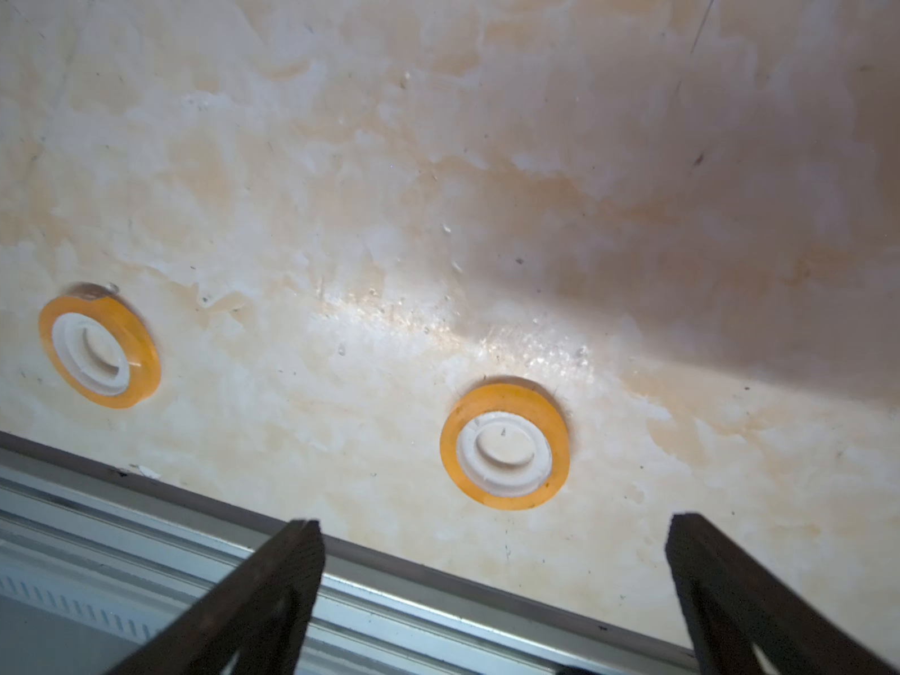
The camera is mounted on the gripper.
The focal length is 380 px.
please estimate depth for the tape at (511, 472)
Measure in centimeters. 16.9 centimetres.
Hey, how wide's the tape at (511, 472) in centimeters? 5.4 centimetres.
